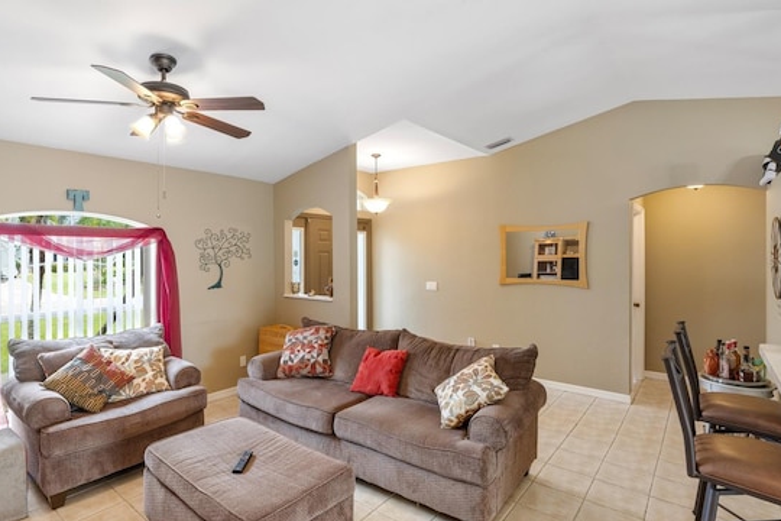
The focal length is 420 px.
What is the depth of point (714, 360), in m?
3.375
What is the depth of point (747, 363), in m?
3.150
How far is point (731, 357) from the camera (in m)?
3.238
